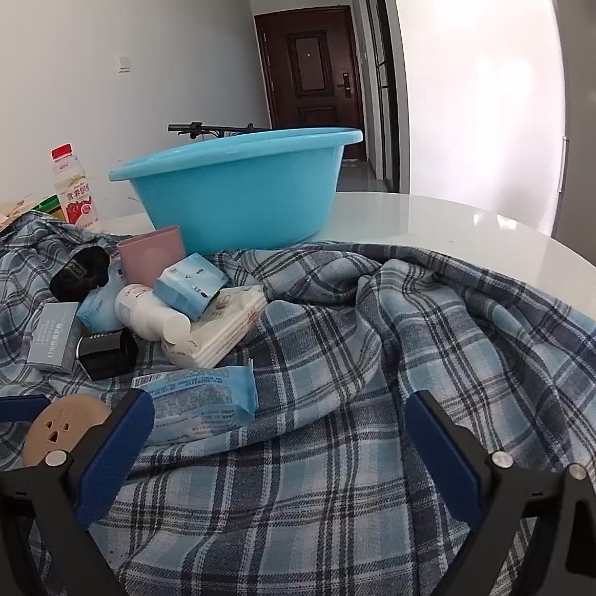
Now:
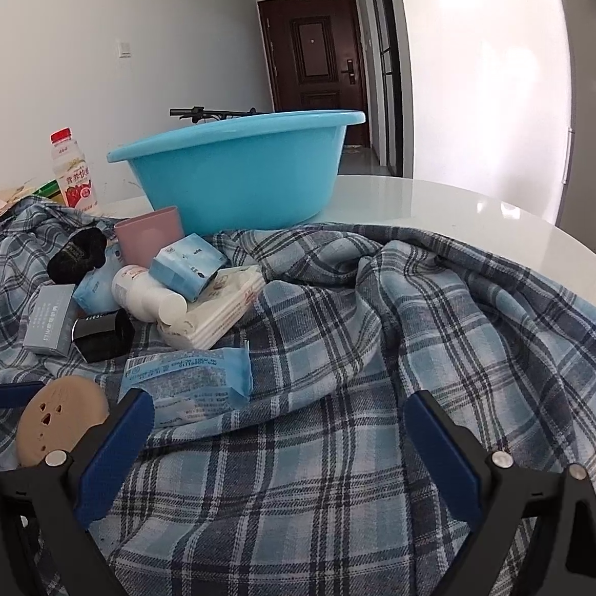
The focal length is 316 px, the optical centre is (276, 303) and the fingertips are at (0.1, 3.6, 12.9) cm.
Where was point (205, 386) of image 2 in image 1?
[211, 404]
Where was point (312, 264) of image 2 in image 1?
[312, 284]
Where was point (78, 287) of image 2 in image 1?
[82, 305]
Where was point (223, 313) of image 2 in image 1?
[227, 333]
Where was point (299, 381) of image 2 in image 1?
[303, 398]
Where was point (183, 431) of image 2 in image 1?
[191, 448]
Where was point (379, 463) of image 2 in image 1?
[382, 475]
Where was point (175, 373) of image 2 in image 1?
[182, 391]
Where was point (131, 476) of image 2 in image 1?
[140, 490]
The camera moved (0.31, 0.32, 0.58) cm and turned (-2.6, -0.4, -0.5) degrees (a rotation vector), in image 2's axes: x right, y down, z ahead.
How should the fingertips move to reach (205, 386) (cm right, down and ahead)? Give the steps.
Match in image 1: (211, 404)
Lens distortion: small
Without the rotation = (211, 404) rotated by (2.6, 0.4, 0.5) degrees = (213, 388)
Shift in x = 213 − 205 = 8 px, too small to triangulate
Depth ≈ 16.2 cm
Right of the camera ≈ -3.8 cm
Down from the camera ≈ 4.5 cm
Offset = (right, down, depth) − fingertips = (-3.8, 4.5, 16.2) − (0.1, 3.6, 12.9) = (-3.9, 0.9, 3.3) cm
Between the fingers? no
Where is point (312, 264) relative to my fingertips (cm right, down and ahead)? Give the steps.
Match in image 1: (312, 284)
Lens distortion: small
Without the rotation = (312, 284) rotated by (2.6, 0.4, 0.5) degrees = (315, 270)
Shift in y = 270 − 264 = 6 px, too small to triangulate
Depth ≈ 21.9 cm
Right of the camera = (x − centre x) × depth / focal length = (312 − 276) × 21.9 / 316 = 2.5 cm
Down from the camera = (y − centre y) × depth / focal length = (264 − 303) × 21.9 / 316 = -2.7 cm
Offset = (right, down, depth) − fingertips = (2.5, -2.7, 21.9) − (0.1, 3.6, 12.9) = (2.4, -6.3, 9.0) cm
Between the fingers? no
